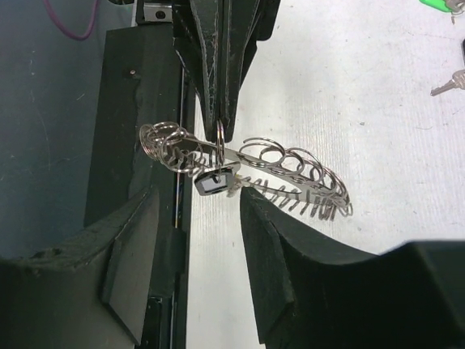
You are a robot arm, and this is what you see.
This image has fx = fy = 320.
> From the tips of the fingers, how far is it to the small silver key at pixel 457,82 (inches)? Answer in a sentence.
The Euclidean distance from the gripper fingertips to the small silver key at pixel 457,82 is 16.3 in.
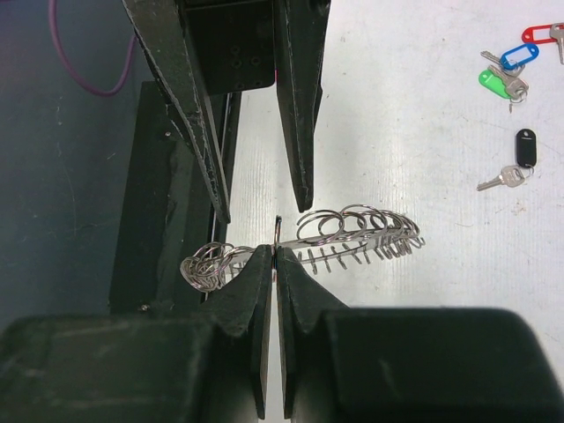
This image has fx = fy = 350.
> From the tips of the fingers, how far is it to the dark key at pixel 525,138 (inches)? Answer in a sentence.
The Euclidean distance from the gripper fingertips to the dark key at pixel 525,138 is 15.9 in.
